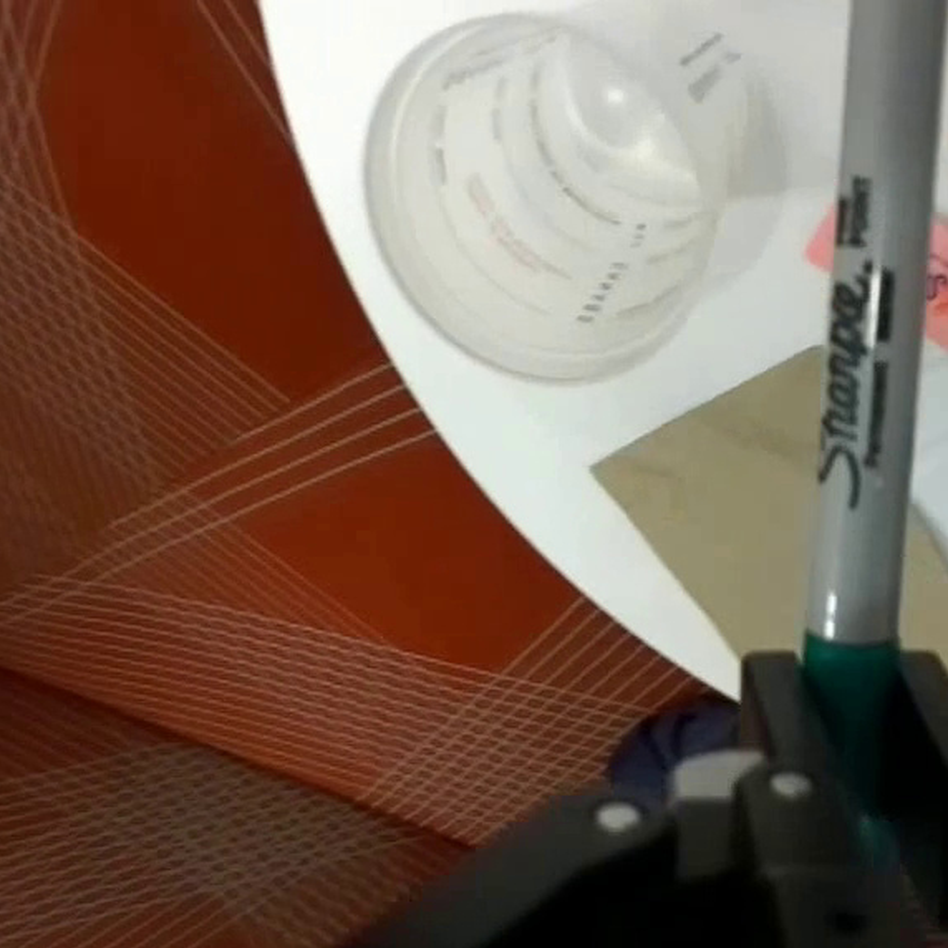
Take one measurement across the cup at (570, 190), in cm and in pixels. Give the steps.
Actual span ≈ 9.4 cm
Edges: (368, 190), (728, 190)
Apparent span = 728 - 368 = 360 px
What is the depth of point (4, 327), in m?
0.881
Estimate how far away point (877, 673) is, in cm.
16.3
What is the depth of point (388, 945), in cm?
10.1
